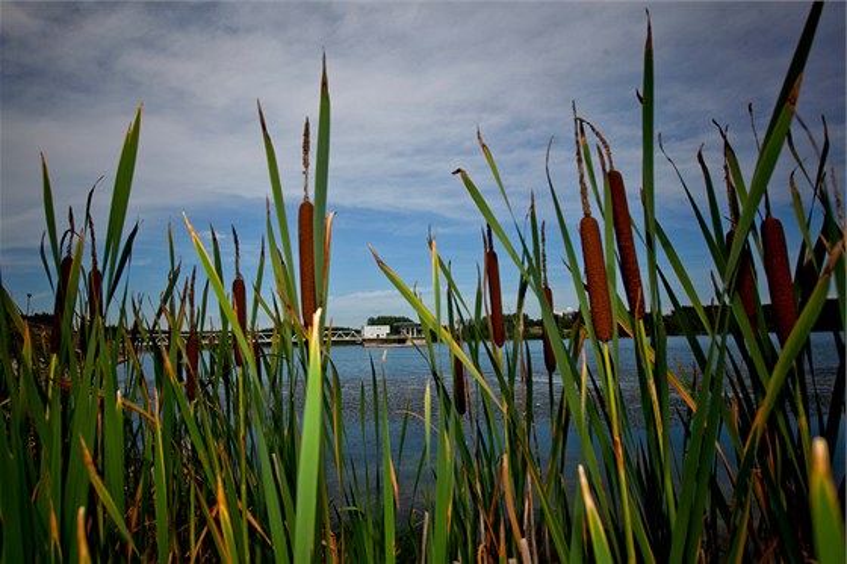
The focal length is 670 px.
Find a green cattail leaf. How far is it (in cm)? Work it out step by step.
Pixel: (322, 191)
Endpoints: (319, 306), (325, 58)
Size in pixels = √((325 − 319)² + (306 − 58)²) = 248 px
Actual size ≈ 25.6 cm
Distance = focal length × actual size / size in pixels = 670 × 25.6 / 248 = 69.2 cm
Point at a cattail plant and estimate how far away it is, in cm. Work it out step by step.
Pixel: (593, 253)
Endpoints: (575, 117), (604, 339)
Size in pixels = √((604 − 575)² + (339 − 117)²) = 224 px
Actual size ≈ 27.3 cm
Distance = focal length × actual size / size in pixels = 670 × 27.3 / 224 = 81.7 cm
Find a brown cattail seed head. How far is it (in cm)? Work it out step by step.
Pixel: (626, 245)
Endpoints: (613, 171), (637, 319)
Size in pixels = √((637 − 613)² + (319 − 171)²) = 150 px
Actual size ≈ 19.1 cm
Distance = focal length × actual size / size in pixels = 670 × 19.1 / 150 = 85.3 cm
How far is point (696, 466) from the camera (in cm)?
72.4
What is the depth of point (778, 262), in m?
0.815
